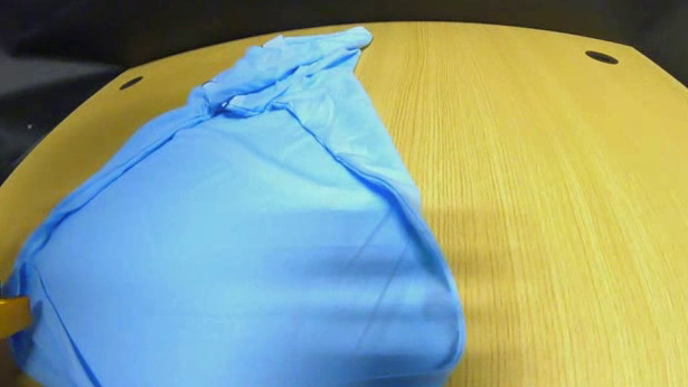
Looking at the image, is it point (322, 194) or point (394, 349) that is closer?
point (394, 349)

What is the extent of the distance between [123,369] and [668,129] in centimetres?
48.7

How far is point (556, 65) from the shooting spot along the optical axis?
1.196 feet

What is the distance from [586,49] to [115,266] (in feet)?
2.090

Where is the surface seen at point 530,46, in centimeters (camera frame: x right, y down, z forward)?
(25.1, -24.9, 42.4)

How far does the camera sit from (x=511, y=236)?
0.591 ft

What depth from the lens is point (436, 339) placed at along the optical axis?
14.4 cm

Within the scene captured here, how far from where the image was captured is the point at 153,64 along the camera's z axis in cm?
66.5

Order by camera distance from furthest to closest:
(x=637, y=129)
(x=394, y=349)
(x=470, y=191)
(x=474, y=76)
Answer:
1. (x=474, y=76)
2. (x=637, y=129)
3. (x=470, y=191)
4. (x=394, y=349)

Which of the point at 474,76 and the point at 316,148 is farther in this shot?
the point at 474,76

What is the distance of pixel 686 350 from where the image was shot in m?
0.102

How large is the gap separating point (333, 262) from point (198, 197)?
0.403 feet

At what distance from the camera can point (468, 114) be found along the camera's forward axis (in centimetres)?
28.4

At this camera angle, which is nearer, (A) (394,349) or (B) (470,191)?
(A) (394,349)

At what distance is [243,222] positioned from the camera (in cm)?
21.9

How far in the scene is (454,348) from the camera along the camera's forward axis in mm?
139

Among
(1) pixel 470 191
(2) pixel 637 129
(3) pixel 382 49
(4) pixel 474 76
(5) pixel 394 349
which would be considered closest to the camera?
(5) pixel 394 349

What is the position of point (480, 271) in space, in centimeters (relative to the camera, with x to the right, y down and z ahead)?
(6.8, 4.3, 16.7)

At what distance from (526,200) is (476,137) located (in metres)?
0.079

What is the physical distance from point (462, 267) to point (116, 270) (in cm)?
22.0

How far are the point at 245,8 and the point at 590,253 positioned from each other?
682 millimetres

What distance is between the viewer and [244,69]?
0.391 metres

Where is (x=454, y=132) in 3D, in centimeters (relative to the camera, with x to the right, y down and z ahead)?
(8.3, -5.5, 26.4)
